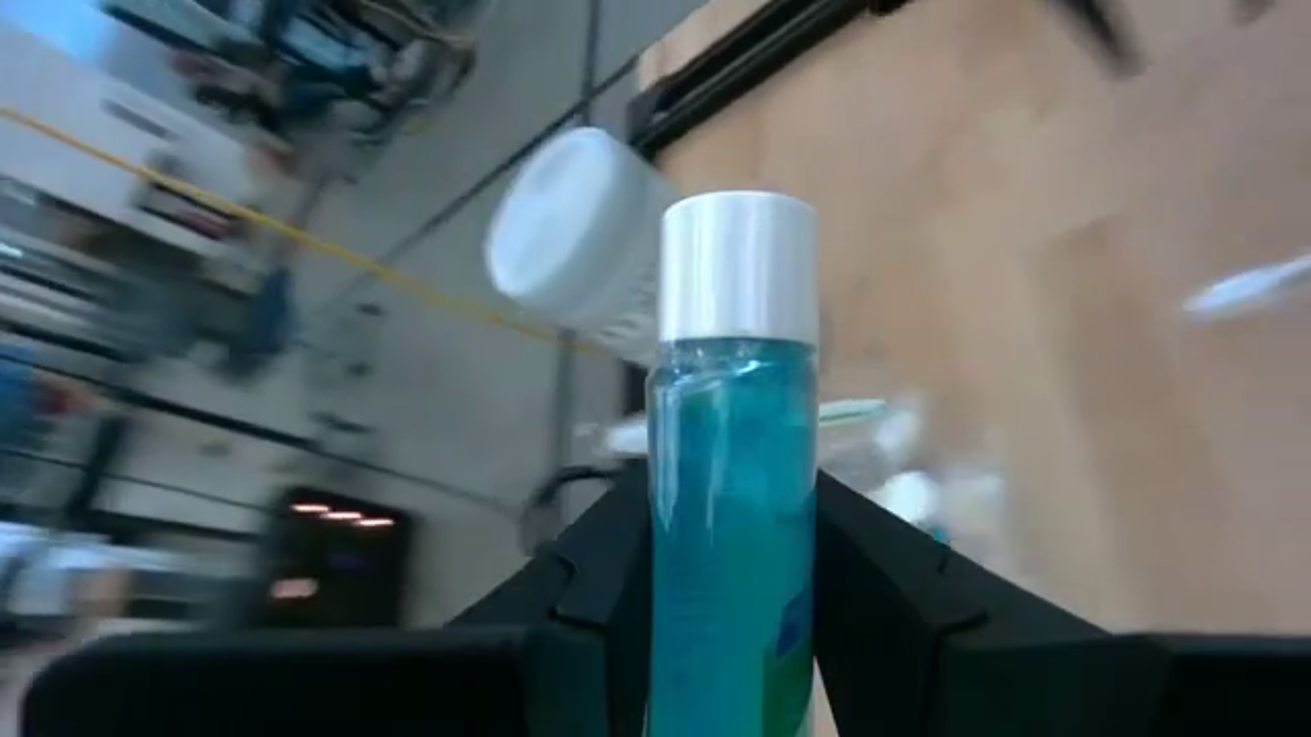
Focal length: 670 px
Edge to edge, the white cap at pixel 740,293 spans 0.8 inches.
